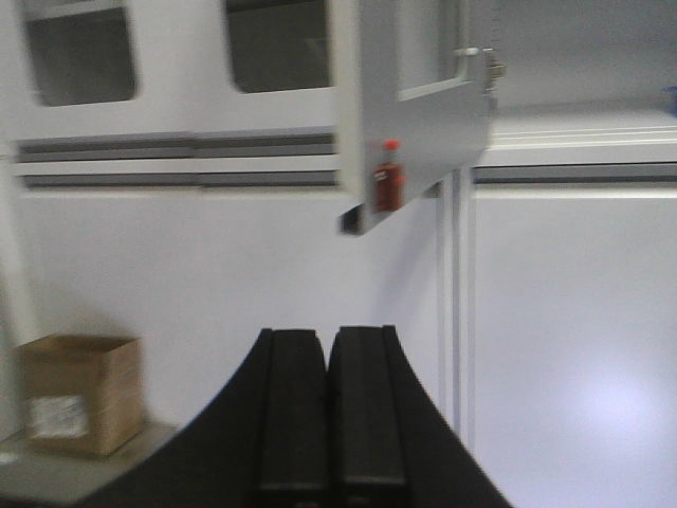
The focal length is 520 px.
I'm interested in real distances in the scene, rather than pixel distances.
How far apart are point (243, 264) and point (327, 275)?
0.573 feet

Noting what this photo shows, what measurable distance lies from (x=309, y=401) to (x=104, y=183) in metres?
1.116

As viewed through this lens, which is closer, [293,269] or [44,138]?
[293,269]

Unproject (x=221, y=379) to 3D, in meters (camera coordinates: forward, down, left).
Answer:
(1.068, 0.304, 0.215)

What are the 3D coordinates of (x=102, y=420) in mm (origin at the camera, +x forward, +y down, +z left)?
(1058, 383, 452)

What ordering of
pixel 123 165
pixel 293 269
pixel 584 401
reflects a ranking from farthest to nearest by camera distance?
pixel 123 165, pixel 293 269, pixel 584 401

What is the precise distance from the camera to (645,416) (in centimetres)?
80.7

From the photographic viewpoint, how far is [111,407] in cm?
106.1

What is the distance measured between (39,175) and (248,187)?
0.519 m

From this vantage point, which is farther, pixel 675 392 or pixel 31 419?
pixel 31 419

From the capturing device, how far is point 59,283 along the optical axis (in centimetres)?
122.7

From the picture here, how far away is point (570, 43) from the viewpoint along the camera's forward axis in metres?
1.097

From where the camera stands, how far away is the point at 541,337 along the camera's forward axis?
2.729 feet

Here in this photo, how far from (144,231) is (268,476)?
1082mm

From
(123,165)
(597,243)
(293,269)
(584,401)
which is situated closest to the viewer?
(597,243)

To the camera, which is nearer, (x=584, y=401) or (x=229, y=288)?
(x=584, y=401)

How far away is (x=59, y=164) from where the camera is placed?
1125 millimetres

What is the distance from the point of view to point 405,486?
0.226 feet

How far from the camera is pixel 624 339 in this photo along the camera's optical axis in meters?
0.788

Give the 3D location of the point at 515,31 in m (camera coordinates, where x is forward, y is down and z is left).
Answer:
(1.122, -0.425, -0.402)

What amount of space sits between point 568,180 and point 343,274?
1.294ft

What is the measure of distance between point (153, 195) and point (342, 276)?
1.378ft

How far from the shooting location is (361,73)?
0.408 meters
